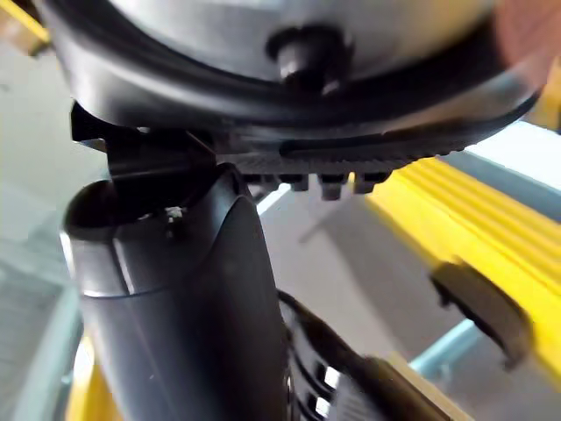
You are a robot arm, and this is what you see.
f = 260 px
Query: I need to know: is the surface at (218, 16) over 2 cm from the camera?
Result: yes
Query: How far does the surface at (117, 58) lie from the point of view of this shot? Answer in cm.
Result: Looks like 5.2 cm.
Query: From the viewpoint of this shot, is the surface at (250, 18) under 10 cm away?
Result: yes
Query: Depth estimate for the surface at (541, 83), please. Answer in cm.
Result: I'd say 6.0 cm.
